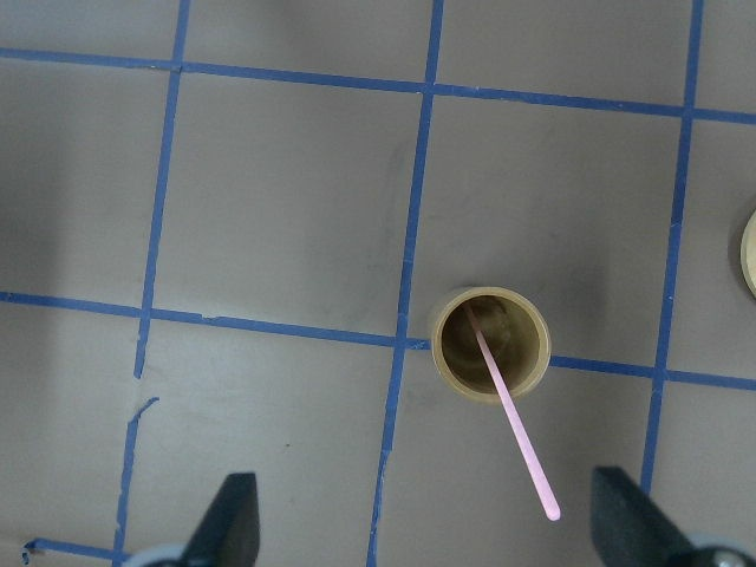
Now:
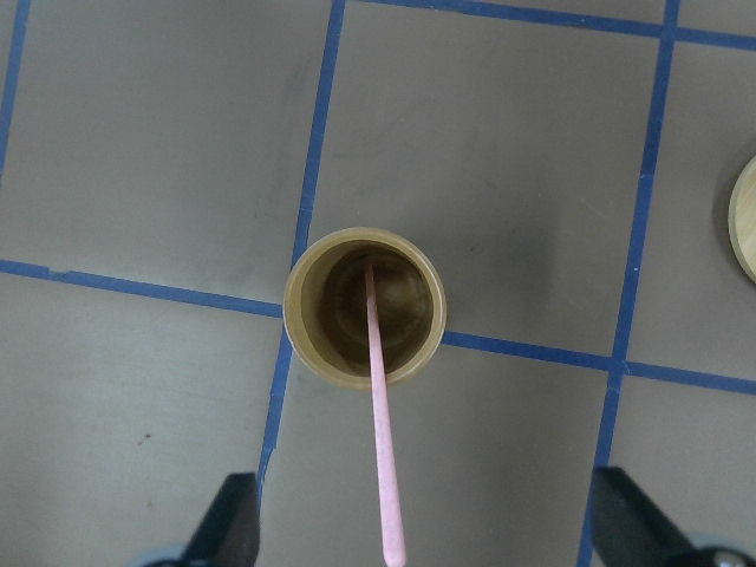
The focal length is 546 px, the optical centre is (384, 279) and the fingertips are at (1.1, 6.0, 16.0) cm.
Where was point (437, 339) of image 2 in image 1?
[545, 364]
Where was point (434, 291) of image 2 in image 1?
[539, 326]
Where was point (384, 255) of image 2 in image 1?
[478, 297]
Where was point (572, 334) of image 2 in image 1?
[623, 350]
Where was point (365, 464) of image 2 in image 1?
[465, 460]
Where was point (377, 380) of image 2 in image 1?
[506, 397]
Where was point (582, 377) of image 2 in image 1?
[632, 383]
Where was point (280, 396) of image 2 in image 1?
[393, 408]
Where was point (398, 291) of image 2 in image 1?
[488, 323]
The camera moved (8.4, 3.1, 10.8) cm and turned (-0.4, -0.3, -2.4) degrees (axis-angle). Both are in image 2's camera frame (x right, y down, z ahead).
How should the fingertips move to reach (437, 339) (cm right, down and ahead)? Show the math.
Match in image 1: (545, 364)
Lens distortion: small
Without the rotation = (545, 364) rotated by (0.4, 0.3, 2.4) degrees = (544, 367)
Disparity in x = 544 - 437 = 107 px
Pixels from centre = 544 - 384 = 160 px
Depth = (focal length * move right - pixels from centre * move ahead) / disparity = (546 * 8.4 - 160 * 10.8) / 107 = (4586.4 - 1728) / 107 = 2858.4 / 107 = 26.7 cm
Right of the camera = (x - centre x) * depth / focal length = (437 - 384) * 26.7 / 546 = 2.6 cm
Down from the camera = (y - centre y) * depth / focal length = (339 - 279) * 26.7 / 546 = 2.9 cm
Offset = (right, down, depth) - fingertips = (2.6, 2.9, 26.7) - (1.1, 6.0, 16.0) = (1.5, -3.1, 10.7) cm
Between the fingers? no
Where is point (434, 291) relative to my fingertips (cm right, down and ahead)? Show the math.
Match in image 1: (539, 326)
Lens distortion: small
Without the rotation = (539, 326) rotated by (0.4, 0.3, 2.4) degrees = (540, 329)
Disparity in x = 540 - 434 = 106 px
Pixels from centre = 540 - 384 = 156 px
Depth = (focal length * move right - pixels from centre * move ahead) / disparity = (546 * 8.4 - 156 * 10.8) / 106 = (4586.4 - 1684.8) / 106 = 2901.6 / 106 = 27.4 cm
Right of the camera = (x - centre x) * depth / focal length = (434 - 384) * 27.4 / 546 = 2.5 cm
Down from the camera = (y - centre y) * depth / focal length = (291 - 279) * 27.4 / 546 = 0.6 cm
Offset = (right, down, depth) - fingertips = (2.5, 0.6, 27.4) - (1.1, 6.0, 16.0) = (1.4, -5.4, 11.4) cm
Between the fingers? no
